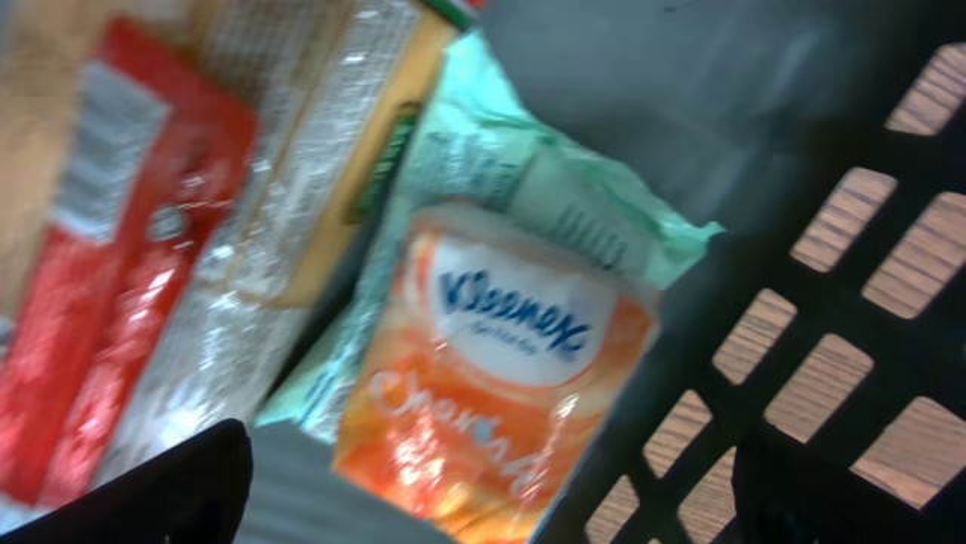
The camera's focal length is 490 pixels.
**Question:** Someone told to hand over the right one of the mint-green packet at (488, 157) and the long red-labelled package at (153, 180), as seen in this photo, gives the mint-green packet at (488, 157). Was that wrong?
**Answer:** no

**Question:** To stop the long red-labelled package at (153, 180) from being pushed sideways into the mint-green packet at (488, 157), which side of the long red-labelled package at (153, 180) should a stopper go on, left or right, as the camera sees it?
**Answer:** right

